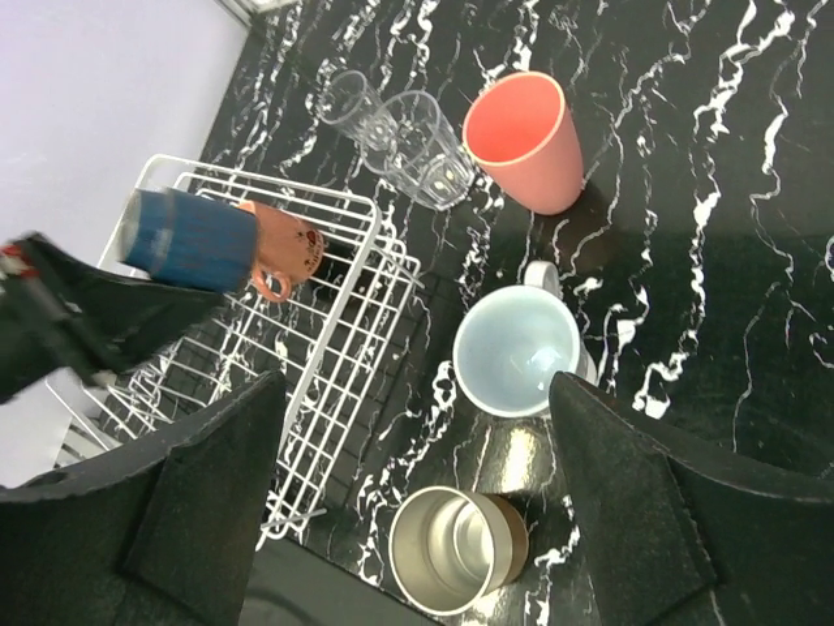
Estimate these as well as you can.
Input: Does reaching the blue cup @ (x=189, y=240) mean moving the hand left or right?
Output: left
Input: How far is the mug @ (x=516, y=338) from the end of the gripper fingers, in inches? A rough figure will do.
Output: 9 inches
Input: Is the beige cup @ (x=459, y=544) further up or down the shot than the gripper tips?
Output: down
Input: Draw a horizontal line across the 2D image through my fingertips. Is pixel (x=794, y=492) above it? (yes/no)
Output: no
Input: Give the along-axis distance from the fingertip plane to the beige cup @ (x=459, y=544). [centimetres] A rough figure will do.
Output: 4 centimetres
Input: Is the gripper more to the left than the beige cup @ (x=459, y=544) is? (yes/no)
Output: yes
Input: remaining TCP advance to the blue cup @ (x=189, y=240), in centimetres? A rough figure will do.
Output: 18 centimetres
